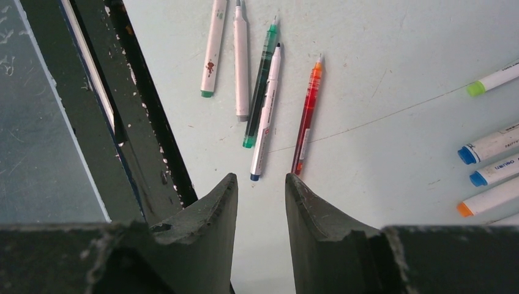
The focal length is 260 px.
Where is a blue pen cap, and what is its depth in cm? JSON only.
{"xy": [478, 180], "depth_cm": 20.4}
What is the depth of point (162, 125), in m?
0.301
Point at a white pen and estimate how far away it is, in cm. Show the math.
Position in the image: (256, 166)
Edge pixels: (254, 181), (279, 43)
Size in pixels = √((279 − 254)² + (181 − 43)²) = 140 px
True size ≈ 13.2 cm
Depth = focal length × true size / size in pixels = 260 × 13.2 / 140 = 24.5 cm
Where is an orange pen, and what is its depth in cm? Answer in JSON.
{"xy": [314, 82], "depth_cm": 23.0}
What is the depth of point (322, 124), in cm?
24.2
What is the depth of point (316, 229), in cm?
7.3
